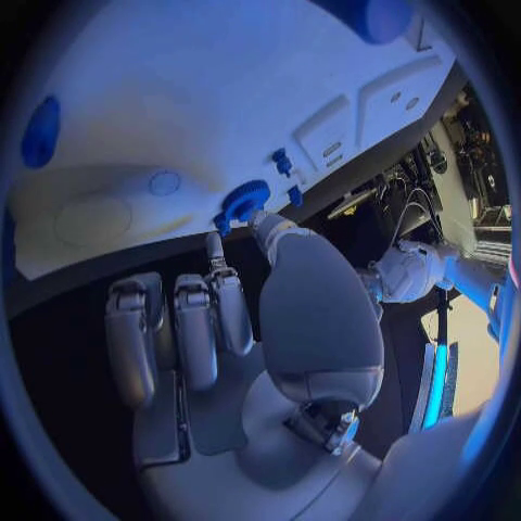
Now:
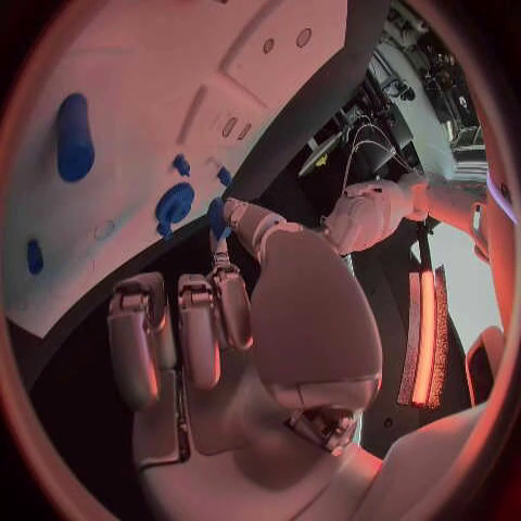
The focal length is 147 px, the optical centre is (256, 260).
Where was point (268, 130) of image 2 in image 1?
[342, 168]
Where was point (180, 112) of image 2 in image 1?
[317, 105]
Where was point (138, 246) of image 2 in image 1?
[186, 229]
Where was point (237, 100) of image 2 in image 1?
[351, 128]
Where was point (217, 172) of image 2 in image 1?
[291, 187]
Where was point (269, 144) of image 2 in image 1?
[333, 181]
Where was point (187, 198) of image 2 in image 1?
[262, 199]
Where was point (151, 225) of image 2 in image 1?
[212, 211]
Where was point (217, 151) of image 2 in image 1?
[305, 167]
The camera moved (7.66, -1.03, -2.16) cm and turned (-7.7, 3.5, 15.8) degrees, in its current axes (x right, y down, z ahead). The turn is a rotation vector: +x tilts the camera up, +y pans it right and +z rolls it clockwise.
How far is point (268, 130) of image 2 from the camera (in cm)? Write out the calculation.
Match in image 1: (342, 168)
Lens distortion: too large to triangulate
Depth ≈ 23.3 cm
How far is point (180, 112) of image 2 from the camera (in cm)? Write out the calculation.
Match in image 1: (317, 105)
Lens distortion: too large to triangulate
Depth ≈ 9.0 cm
